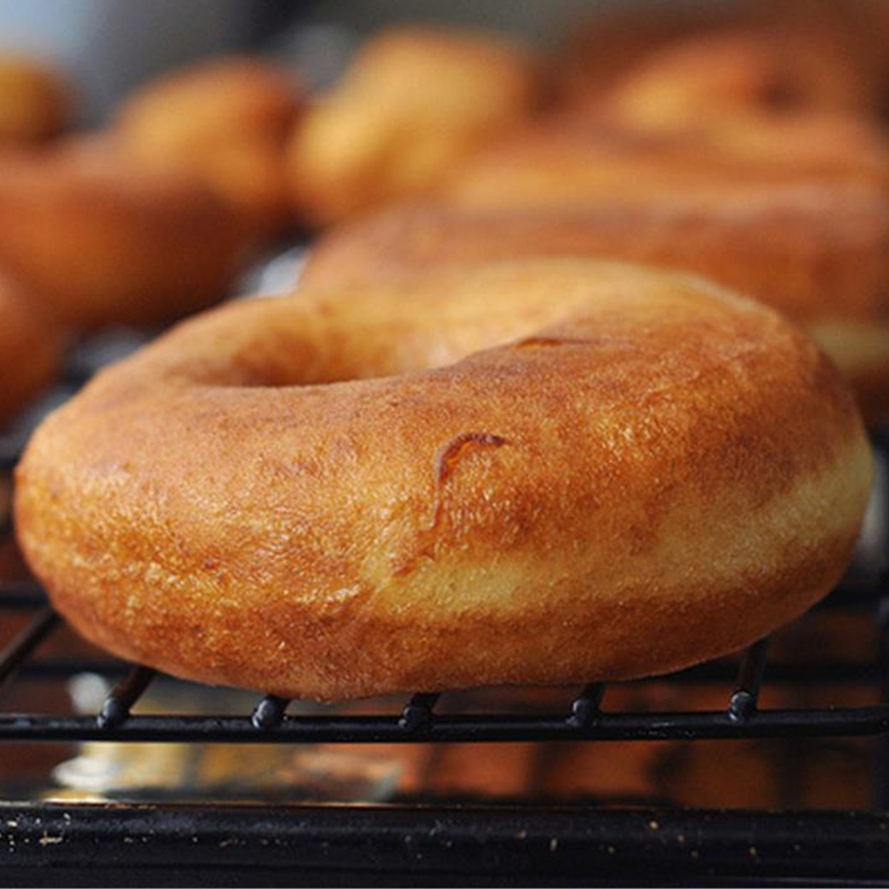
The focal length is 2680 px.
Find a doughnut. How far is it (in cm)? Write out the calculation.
Location: (447, 481)
Endpoints: (16, 517), (867, 452)
Size in pixels = √((867 - 16)² + (517 - 452)²) = 853 px
True size ≈ 9.3 cm
Depth = focal length × true size / size in pixels = 2680 × 9.3 / 853 = 29.2 cm
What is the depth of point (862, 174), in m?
0.430
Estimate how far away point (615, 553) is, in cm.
28.4
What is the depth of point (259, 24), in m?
0.696
